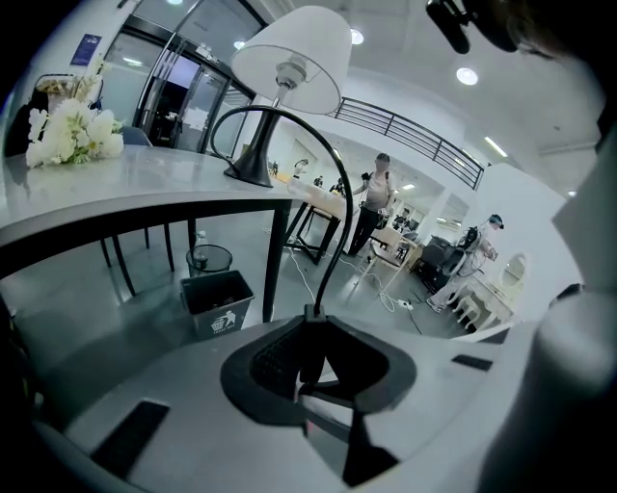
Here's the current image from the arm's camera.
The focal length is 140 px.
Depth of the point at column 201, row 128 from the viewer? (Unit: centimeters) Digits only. 222.5
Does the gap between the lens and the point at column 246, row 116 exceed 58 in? Yes
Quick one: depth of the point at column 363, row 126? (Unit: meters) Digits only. 3.222
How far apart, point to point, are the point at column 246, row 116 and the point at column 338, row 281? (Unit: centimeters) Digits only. 454.9
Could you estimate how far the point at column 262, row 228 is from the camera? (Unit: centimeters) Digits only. 186.0
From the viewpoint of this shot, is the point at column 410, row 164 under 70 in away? No
